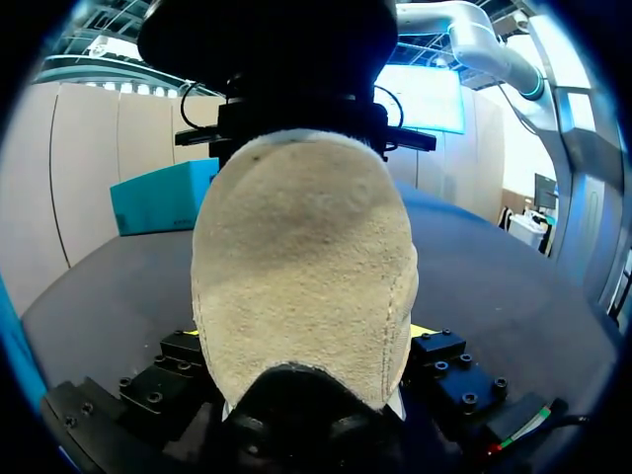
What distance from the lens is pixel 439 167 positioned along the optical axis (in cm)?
182.6

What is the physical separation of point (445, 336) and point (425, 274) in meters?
0.15

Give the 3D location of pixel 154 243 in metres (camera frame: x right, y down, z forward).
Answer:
(-0.318, 0.003, 0.328)

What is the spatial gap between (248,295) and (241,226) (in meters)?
0.02

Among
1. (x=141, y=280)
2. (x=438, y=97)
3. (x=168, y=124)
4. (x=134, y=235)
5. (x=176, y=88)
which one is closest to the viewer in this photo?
(x=141, y=280)

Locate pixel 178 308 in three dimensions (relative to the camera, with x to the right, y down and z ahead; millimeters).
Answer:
(-130, 64, 162)

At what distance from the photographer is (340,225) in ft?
0.17

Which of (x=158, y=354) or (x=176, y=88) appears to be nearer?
(x=158, y=354)

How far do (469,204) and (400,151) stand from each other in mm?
1090

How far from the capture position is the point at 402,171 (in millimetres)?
2004

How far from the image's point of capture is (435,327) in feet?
0.43

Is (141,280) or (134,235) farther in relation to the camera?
(134,235)

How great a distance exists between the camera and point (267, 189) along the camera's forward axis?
0.05m

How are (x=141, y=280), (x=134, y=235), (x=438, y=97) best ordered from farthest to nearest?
(x=438, y=97) → (x=134, y=235) → (x=141, y=280)

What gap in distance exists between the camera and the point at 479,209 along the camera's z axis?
2.01m

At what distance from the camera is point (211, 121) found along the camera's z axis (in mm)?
2107

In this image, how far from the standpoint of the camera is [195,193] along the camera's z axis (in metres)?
0.36

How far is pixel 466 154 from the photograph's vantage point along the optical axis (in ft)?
5.55

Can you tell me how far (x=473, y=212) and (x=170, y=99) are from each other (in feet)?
12.87

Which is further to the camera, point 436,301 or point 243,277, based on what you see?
point 436,301

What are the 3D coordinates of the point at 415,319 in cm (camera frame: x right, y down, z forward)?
(8.0, 6.1, 14.4)

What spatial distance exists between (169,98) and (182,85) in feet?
7.59

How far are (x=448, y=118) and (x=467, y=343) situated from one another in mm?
2011
